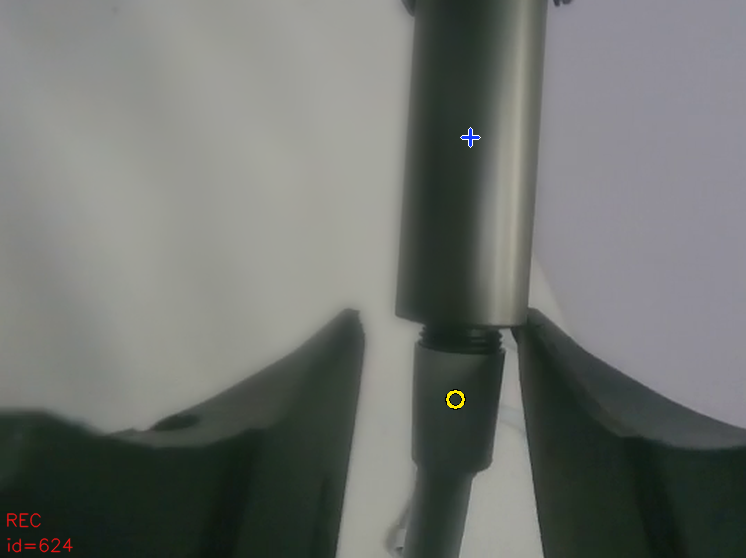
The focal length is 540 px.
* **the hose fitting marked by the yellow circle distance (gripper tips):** 3cm
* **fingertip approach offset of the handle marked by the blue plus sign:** 2cm
